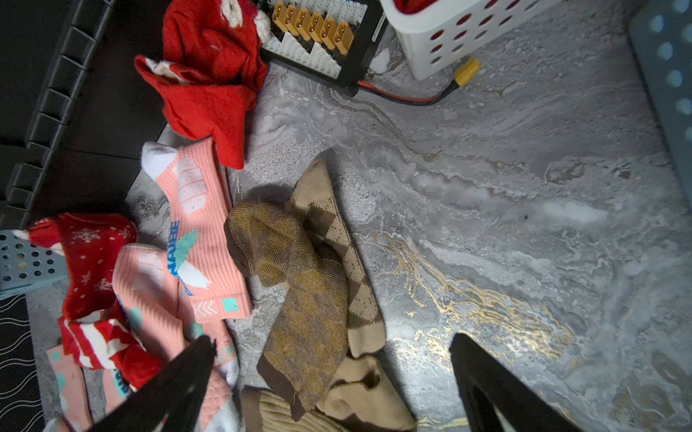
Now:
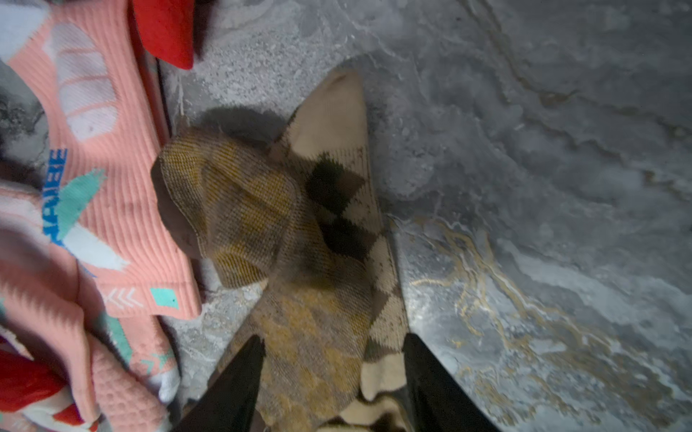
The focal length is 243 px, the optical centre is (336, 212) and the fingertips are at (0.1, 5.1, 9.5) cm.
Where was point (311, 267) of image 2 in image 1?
[307, 265]
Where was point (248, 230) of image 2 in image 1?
[273, 249]
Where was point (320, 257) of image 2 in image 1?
[311, 259]
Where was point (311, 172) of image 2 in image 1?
[306, 214]
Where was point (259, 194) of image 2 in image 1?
[279, 229]
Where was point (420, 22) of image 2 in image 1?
[355, 128]
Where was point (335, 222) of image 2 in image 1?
[322, 241]
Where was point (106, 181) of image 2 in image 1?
[200, 235]
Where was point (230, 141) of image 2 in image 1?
[263, 204]
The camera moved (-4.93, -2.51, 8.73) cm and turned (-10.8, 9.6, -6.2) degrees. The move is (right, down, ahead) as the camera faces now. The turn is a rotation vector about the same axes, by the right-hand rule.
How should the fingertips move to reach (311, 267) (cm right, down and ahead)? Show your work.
Same point in image 1: (307, 265)
Lens distortion: small
Corrected for the turn = (307, 265) rotated by (10.8, -9.6, 6.2) degrees = (262, 214)
Disparity in y = 214 - 267 = -53 px
Pixels from centre = 214 - 212 = 2 px
Depth = (focal length * move down - pixels from centre * move ahead) / disparity = (243 * (-2.51) - 2 * 8.73) / (-53) = (-609.93 - 17.46) / (-53) = -627.39 / (-53) = 11.8 cm
Right of the camera ~ -1.2 cm
Down from the camera ~ 2.5 cm
From the fingertips = (right, down, depth) - fingertips = (-1.2, 2.5, 11.8) - (0.1, 5.1, 9.5) = (-1.3, -2.6, 2.3) cm
Between the fingers? no
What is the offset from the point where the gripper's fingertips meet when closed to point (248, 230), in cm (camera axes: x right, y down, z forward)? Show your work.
Same point in image 1: (273, 249)
Lens distortion: small, but non-square pixels can throw off triangulation
Estimated depth ~ 11.5 cm
Right of the camera = (x - centre x) * depth / focal length = (248 - 336) * 11.5 / 243 = -4.2 cm
Down from the camera = (y - centre y) * depth / focal length = (230 - 212) * 11.5 / 243 = 0.9 cm
From the fingertips = (right, down, depth) - fingertips = (-4.2, 0.9, 11.5) - (0.1, 5.1, 9.5) = (-4.3, -4.2, 2.0) cm
Between the fingers? no
